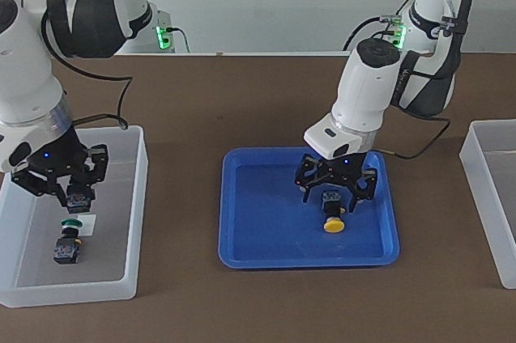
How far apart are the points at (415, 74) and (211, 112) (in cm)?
50.0
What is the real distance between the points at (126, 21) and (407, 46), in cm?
91.4
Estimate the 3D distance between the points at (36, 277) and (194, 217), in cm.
30.0
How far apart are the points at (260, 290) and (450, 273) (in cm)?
35.3
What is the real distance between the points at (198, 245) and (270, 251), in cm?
13.6
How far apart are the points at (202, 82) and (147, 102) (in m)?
0.14
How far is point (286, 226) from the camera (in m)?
0.97
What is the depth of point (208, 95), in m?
1.17
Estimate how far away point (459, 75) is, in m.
1.21
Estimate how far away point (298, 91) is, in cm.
118.0
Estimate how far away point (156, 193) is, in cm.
100.5
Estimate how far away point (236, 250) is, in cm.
93.3
